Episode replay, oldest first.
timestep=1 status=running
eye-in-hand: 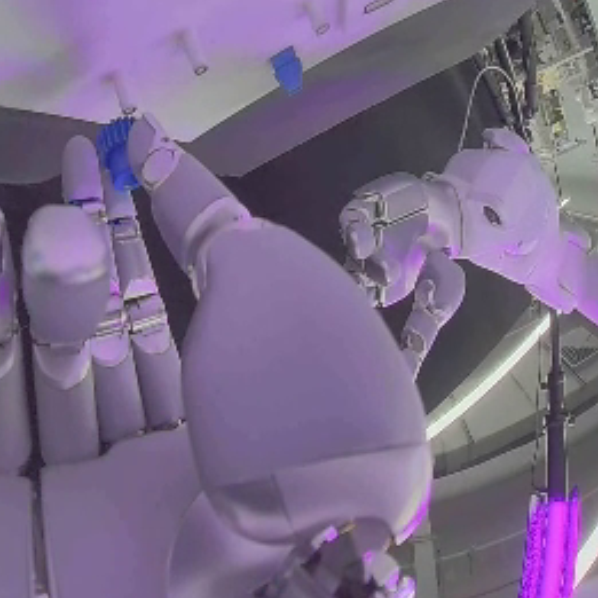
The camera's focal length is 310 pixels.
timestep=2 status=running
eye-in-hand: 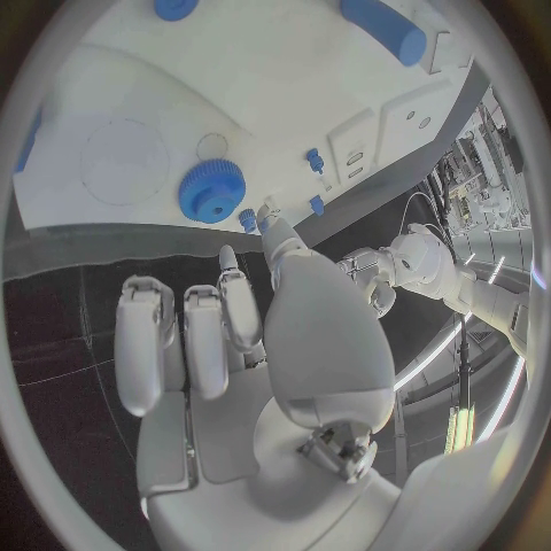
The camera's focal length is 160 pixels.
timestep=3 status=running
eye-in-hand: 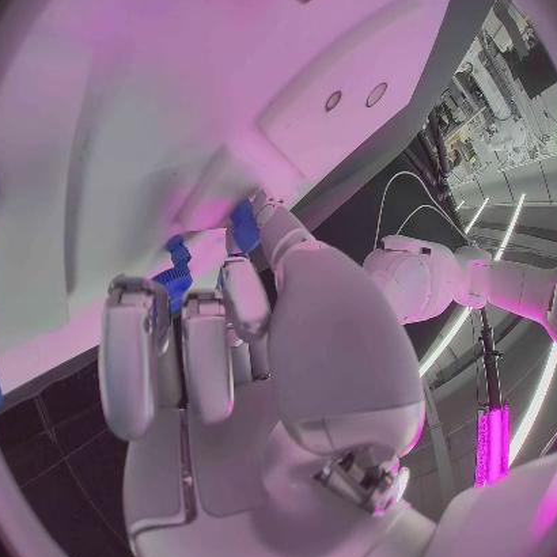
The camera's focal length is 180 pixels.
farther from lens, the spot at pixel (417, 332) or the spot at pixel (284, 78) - the spot at pixel (417, 332)
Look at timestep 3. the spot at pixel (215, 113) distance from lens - 6 centimetres
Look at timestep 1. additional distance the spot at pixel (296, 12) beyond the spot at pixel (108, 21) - 7 centimetres
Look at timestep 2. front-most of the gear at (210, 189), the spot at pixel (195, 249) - the gear at (210, 189)
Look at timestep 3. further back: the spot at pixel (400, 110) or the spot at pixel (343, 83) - the spot at pixel (400, 110)
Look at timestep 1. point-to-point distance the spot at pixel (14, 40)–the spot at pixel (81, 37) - 3 centimetres
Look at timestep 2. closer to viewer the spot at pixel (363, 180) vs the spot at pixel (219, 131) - the spot at pixel (219, 131)
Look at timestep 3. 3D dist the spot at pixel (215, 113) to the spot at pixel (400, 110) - 25 centimetres
